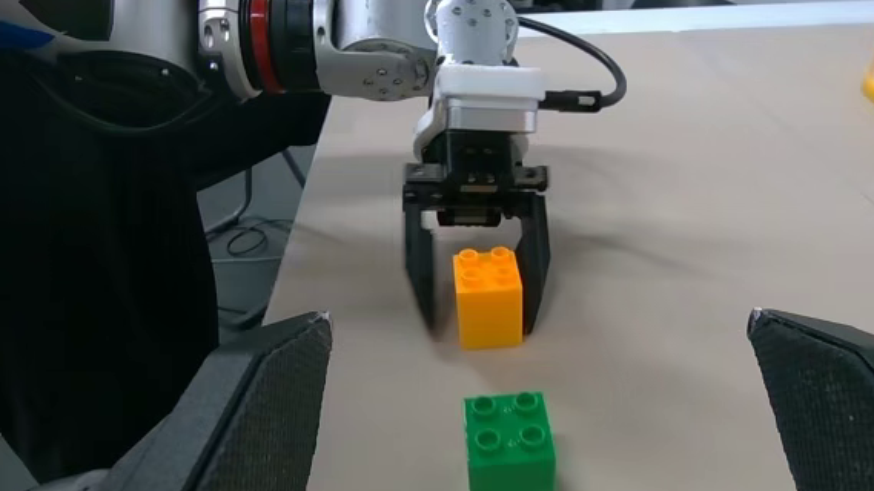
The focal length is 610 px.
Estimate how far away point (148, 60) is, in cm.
32.1
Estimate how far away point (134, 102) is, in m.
0.349
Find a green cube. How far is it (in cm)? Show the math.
Pixel: (507, 428)
Opposite edges: (468, 460), (554, 453)
Apparent size = √((554 - 468)² + (460 - 453)²) = 86 px
Actual size ≈ 2.8 cm
Distance = focal length · actual size / apparent size = 610 · 2.8 / 86 = 19.9 cm
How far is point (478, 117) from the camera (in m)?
0.264
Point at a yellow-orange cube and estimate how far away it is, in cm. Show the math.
Pixel: (486, 276)
Opposite edges: (485, 253), (493, 347)
Apparent size = √((493 - 485)² + (347 - 253)²) = 94 px
Actual size ≈ 4.5 cm
Distance = focal length · actual size / apparent size = 610 · 4.5 / 94 = 29.2 cm
